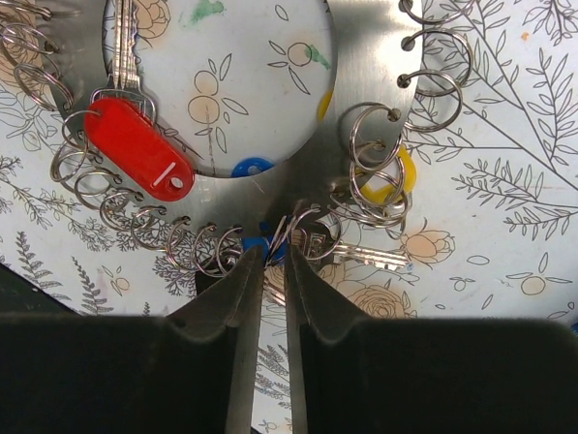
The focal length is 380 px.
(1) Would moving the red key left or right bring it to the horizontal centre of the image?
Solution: Right
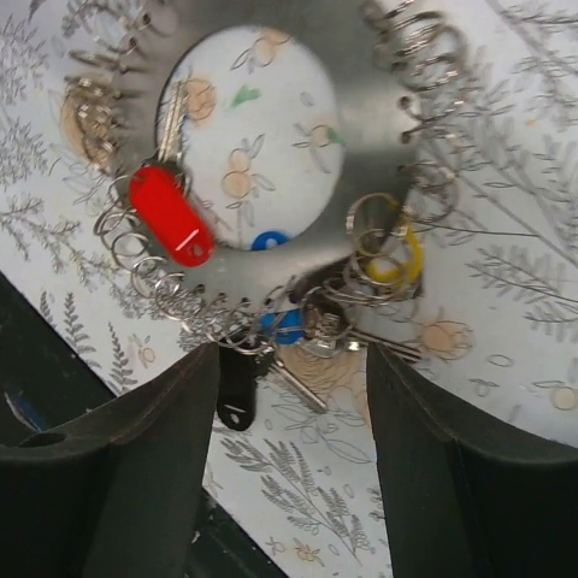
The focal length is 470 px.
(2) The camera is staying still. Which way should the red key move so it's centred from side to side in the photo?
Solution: Right
